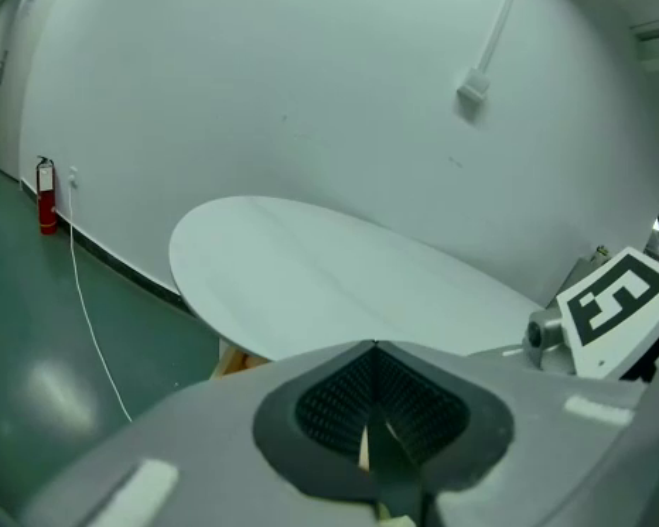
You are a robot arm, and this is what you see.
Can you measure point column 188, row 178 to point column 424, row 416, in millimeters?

928 mm

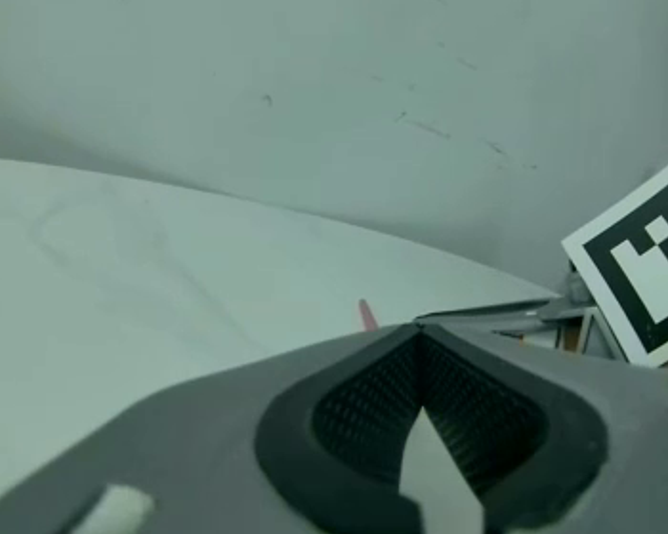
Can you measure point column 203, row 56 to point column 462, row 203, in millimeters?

407 mm

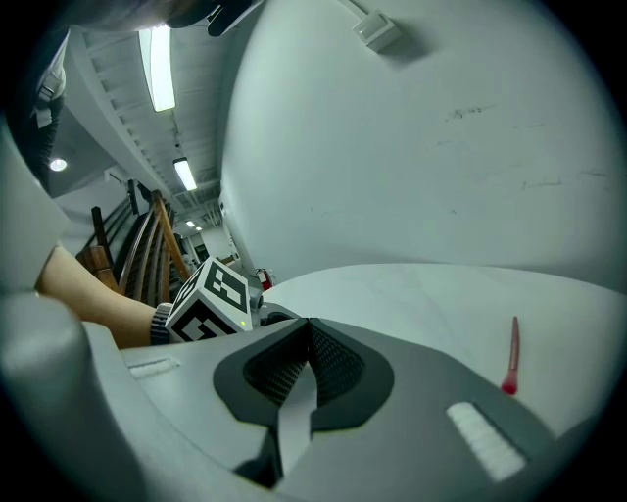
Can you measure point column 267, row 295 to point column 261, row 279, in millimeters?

1593 mm

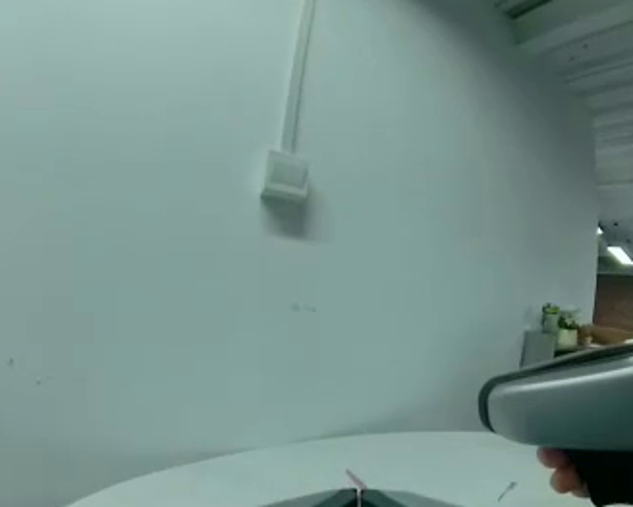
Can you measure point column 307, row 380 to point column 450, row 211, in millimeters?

635 mm

